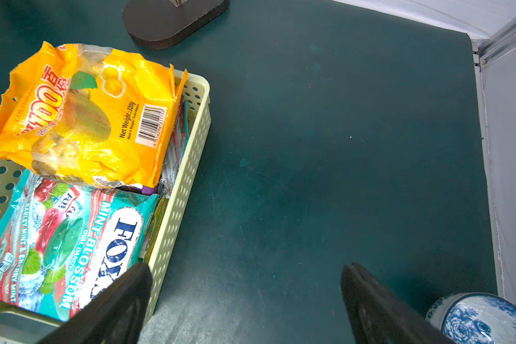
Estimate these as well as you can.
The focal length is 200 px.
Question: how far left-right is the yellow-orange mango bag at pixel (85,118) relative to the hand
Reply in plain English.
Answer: To be in line with the yellow-orange mango bag, the fingertips should slide 158 millimetres left.

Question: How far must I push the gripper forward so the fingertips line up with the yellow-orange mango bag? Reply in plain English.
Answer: The along-axis distance from the fingertips to the yellow-orange mango bag works out to 131 millimetres.

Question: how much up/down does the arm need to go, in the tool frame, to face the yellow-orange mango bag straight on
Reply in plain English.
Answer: To line the gripper up with the yellow-orange mango bag in its own frame, it must move 35 millimetres up.

